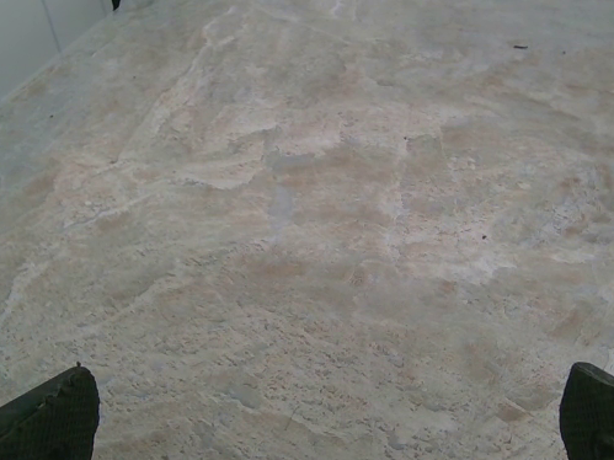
Along the camera's viewing axis, point x=223, y=6 is 37.9 cm out.
Along the camera's viewing axis, point x=19, y=117 is 26.7 cm out.
Along the camera's viewing axis, point x=475, y=420 is 14.5 cm out.
Along the camera's viewing axis, point x=417, y=437 is 14.2 cm out.
Along the camera's viewing axis, point x=14, y=108 is 27.4 cm out.
Along the camera's viewing axis, point x=133, y=220 is 20.8 cm out.
Point x=289, y=456 sits 13.9 cm from the camera.
In the real scene, point x=475, y=420 and point x=14, y=108 are separated by 28.2 cm, point to point.
